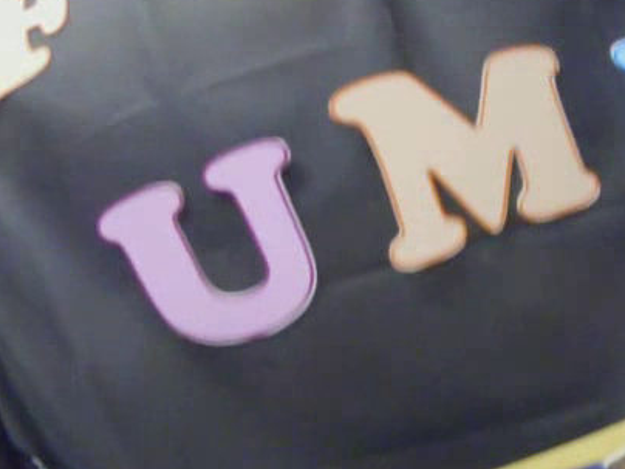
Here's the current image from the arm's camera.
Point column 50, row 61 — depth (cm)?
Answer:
74 centimetres
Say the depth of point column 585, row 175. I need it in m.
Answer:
0.71 metres
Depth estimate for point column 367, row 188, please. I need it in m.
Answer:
0.74 metres
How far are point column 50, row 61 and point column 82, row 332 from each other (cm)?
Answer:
54 centimetres
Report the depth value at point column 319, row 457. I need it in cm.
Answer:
79 centimetres
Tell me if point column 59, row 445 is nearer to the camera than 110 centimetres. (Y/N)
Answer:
Y
